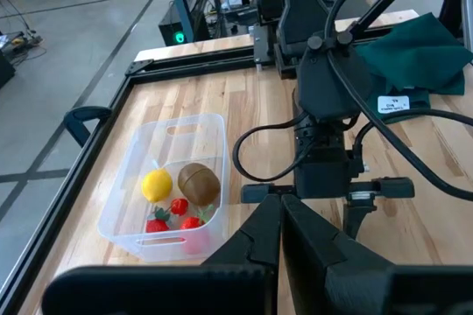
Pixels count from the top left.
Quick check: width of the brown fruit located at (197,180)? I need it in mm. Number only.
64

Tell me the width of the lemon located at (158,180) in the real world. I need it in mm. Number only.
46

